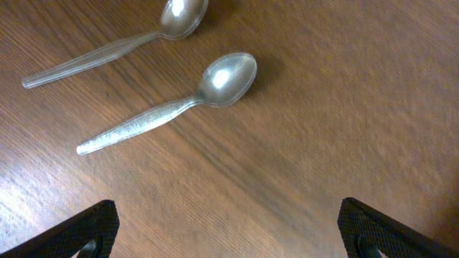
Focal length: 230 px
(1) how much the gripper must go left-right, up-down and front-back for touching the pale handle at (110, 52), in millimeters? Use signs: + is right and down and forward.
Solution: -84, -49, 99
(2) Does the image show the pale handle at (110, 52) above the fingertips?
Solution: yes
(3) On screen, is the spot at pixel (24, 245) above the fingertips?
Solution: no
